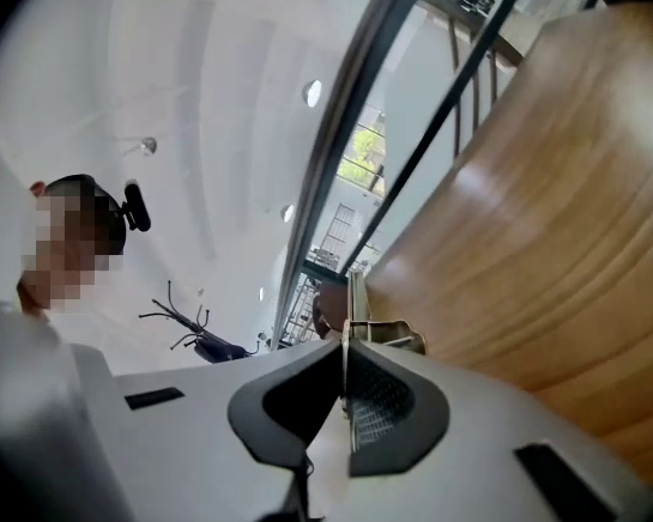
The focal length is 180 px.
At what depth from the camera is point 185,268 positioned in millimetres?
3911

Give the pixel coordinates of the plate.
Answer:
[350,307]

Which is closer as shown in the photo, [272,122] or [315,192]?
[315,192]

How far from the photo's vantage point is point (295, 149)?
568.3cm

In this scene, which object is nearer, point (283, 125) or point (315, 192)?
point (315, 192)

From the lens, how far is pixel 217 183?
3672 millimetres

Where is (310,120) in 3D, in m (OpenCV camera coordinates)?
(-0.645, -4.833, 5.288)

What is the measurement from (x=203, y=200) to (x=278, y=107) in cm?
295.7

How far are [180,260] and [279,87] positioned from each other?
4.650 m

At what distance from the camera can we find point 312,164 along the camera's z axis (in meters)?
0.466

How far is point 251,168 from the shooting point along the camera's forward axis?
4.401 m

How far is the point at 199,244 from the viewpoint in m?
4.105

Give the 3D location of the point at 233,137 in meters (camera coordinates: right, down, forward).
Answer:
(-2.078, -2.623, 3.252)

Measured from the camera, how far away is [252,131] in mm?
3596

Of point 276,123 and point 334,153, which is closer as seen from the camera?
point 334,153

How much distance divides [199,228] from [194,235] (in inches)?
7.91

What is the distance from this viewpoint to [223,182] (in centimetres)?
381.3

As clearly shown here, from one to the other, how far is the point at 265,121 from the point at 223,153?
1.397 metres
